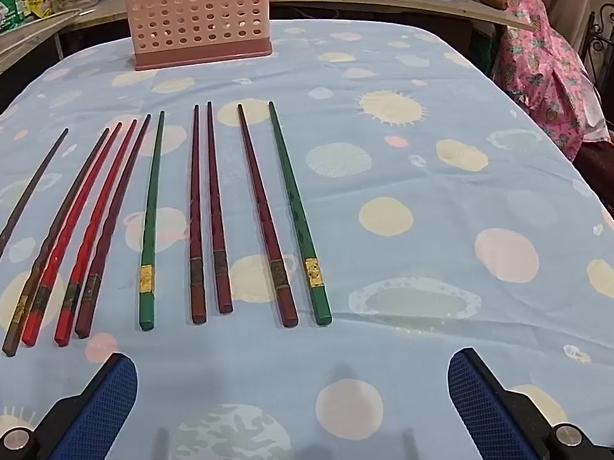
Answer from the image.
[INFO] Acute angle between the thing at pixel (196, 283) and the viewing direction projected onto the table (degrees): 13 deg
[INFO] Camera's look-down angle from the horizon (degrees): 45 deg
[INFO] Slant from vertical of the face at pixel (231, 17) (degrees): 0 deg
